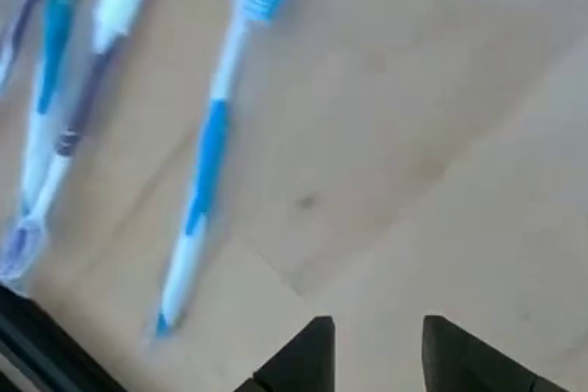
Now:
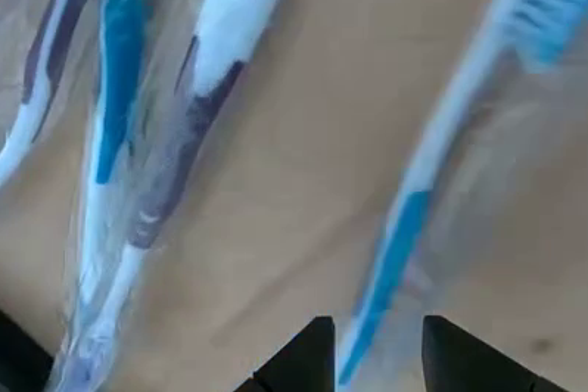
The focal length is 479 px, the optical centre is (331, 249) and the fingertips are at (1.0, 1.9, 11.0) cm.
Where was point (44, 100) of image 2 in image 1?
[8, 61]
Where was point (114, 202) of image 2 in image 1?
[48, 126]
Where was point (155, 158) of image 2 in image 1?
[73, 90]
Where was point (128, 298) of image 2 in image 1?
[55, 195]
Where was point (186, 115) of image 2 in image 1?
[90, 63]
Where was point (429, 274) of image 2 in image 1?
[234, 166]
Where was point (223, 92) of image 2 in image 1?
[112, 50]
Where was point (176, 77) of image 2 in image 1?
[85, 43]
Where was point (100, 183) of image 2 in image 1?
[40, 113]
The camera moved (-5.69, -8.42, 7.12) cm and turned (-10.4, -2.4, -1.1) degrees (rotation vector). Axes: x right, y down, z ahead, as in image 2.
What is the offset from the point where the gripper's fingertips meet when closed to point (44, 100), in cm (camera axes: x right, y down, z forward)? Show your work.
Match in image 1: (8, 61)
Lens distortion: small
Without the rotation = (8, 61) rotated by (10.4, 2.4, 1.1) degrees = (12, -48)
Shift in y = -48 − 100 = -148 px
Pixels from centre = -48 − 249 = -297 px
Depth = (focal length × move down − pixels from centre × move ahead) / shift = (479 × (-8.42) − (-297) × 7.12) / (-148) = (-4033.18 − (-2114.64)) / (-148) = -1918.54 / (-148) = 13.0 cm
Right of the camera = (x − centre x) × depth / focal length = (44 − 331) × 13.0 / 479 = -7.8 cm
Down from the camera = (y − centre y) × depth / focal length = (100 − 249) × 13.0 / 479 = -4.0 cm
From the fingertips = (right, down, depth) − fingertips = (-7.8, -4.0, 13.0) − (1.0, 1.9, 11.0) = (-8.8, -5.9, 2.0) cm
Between the fingers? no
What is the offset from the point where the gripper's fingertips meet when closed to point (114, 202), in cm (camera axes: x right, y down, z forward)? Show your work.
Match in image 1: (48, 126)
Lens distortion: small
Without the rotation = (48, 126) rotated by (10.4, 2.4, 1.1) degrees = (60, 26)
Shift in y = 26 − 202 = -176 px
Pixels from centre = 26 − 249 = -223 px
Depth = (focal length × move down − pixels from centre × move ahead) / shift = (479 × (-8.42) − (-223) × 7.12) / (-176) = (-4033.18 − (-1587.76)) / (-176) = -2445.42 / (-176) = 13.9 cm
Right of the camera = (x − centre x) × depth / focal length = (114 − 331) × 13.9 / 479 = -6.3 cm
Down from the camera = (y − centre y) × depth / focal length = (202 − 249) × 13.9 / 479 = -1.4 cm
From the fingertips = (right, down, depth) − fingertips = (-6.3, -1.4, 13.9) − (1.0, 1.9, 11.0) = (-7.3, -3.3, 2.9) cm
Between the fingers? no
